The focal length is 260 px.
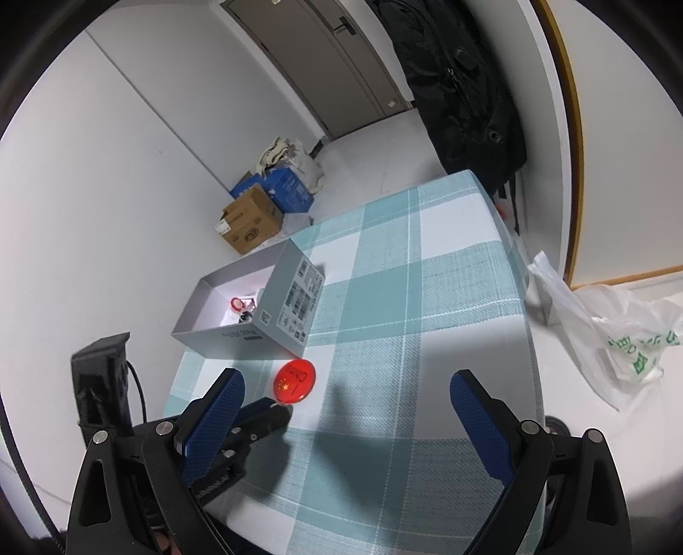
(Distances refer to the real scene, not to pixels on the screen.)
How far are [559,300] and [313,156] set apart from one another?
7.513 feet

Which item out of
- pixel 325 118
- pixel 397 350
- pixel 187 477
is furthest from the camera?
pixel 325 118

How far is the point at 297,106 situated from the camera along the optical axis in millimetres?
1963

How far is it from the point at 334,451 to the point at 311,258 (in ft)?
0.74

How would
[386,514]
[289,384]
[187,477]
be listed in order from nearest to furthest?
1. [187,477]
2. [386,514]
3. [289,384]

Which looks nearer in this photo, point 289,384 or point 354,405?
point 354,405

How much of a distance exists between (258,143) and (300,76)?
95.1cm

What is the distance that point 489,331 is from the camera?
0.15 metres

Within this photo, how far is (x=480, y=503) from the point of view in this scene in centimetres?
9.1

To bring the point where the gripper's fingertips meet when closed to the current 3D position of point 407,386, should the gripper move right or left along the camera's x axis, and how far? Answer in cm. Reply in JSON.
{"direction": "right", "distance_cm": 3.7}

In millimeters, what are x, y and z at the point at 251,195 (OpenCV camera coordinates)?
(-431, -452, 1061)

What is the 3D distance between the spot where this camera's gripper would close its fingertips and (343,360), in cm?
7.3

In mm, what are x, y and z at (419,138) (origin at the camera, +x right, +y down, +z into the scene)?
(443, -974, 1373)

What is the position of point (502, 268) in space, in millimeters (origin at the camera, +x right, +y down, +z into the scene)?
(113, -20, 168)

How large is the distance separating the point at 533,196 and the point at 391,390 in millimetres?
469

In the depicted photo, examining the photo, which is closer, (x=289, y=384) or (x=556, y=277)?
(x=289, y=384)

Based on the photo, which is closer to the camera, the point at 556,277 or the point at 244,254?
the point at 556,277

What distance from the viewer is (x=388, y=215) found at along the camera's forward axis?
11.29 inches

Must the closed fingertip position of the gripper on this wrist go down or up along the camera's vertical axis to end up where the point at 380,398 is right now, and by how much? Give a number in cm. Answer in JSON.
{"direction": "down", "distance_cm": 3.1}

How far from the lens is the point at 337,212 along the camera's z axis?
50.22 inches

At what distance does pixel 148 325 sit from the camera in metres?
0.84

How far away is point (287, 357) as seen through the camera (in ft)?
0.75

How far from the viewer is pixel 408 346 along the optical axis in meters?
0.18

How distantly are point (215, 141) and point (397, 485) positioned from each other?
1.70 metres

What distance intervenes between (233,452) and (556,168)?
442 millimetres

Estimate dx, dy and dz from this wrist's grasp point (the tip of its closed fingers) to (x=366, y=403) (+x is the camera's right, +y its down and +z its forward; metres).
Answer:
(0.011, 0.036, 0.039)

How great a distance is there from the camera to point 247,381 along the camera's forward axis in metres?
0.25
